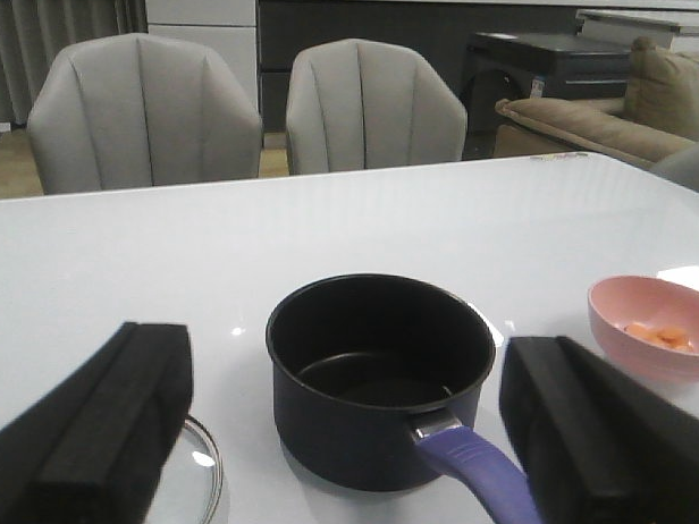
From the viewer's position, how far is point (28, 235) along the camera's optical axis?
0.70 meters

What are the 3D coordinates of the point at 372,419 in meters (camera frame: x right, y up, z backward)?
(0.015, -0.098, -0.354)

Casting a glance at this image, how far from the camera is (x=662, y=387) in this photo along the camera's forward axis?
0.50 meters

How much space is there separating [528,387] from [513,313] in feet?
1.73

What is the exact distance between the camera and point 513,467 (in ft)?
1.00

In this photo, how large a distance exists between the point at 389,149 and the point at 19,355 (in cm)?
106.3

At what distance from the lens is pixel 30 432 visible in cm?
7.7

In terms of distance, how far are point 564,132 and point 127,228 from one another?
132.8 cm

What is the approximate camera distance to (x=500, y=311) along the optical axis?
0.60 metres

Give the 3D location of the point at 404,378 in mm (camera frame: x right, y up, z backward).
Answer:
(49, -103, -502)

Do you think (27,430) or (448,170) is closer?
(27,430)

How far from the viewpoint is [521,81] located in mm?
1995

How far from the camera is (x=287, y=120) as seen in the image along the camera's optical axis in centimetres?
123.5

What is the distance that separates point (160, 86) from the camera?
4.039 ft

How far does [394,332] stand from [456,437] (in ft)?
0.60

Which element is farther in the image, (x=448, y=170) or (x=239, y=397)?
(x=448, y=170)

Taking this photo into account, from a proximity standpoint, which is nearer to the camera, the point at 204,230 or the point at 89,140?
the point at 204,230

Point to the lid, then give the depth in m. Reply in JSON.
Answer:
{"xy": [195, 483], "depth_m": 0.398}
